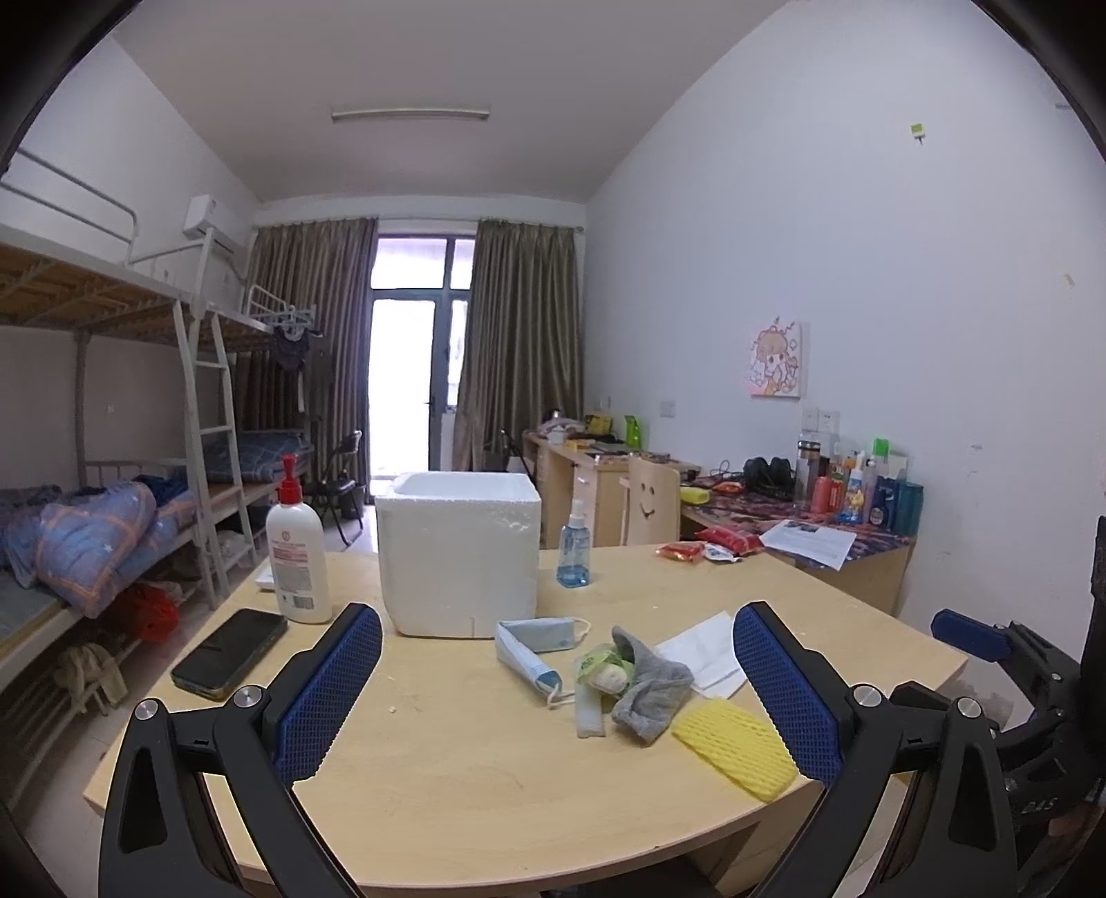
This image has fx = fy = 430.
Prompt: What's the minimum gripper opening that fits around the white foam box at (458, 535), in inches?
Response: I'd put it at 6.6 inches.

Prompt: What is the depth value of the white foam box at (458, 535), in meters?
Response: Maybe 0.425 meters.

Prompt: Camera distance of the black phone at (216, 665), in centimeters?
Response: Estimated at 29.0 centimeters.

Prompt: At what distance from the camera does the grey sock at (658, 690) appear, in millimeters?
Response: Estimated at 327 millimeters.

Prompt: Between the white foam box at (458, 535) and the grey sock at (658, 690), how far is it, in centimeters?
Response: Roughly 24.5 centimeters in a straight line.

